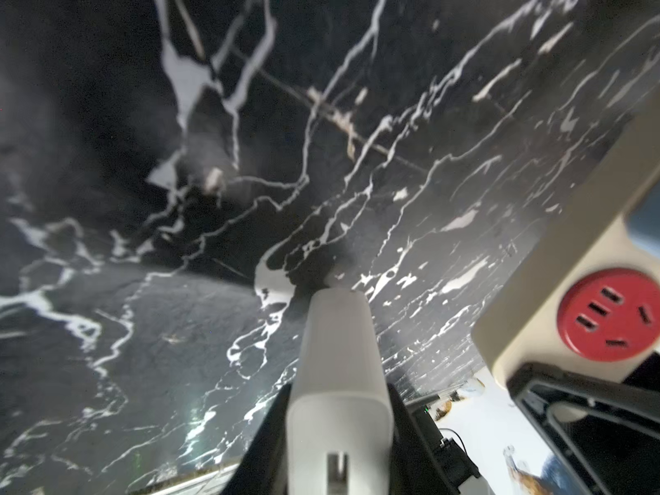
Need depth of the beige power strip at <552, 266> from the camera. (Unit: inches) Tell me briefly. Around 4 inches.
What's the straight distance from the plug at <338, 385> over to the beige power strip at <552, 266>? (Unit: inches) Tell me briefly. 4 inches or so.
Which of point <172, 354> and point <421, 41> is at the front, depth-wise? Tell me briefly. Point <421, 41> is closest.
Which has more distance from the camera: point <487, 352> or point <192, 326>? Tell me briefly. That would be point <487, 352>.
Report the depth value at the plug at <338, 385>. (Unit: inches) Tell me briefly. Its depth is about 3 inches.
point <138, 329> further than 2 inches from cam Yes.
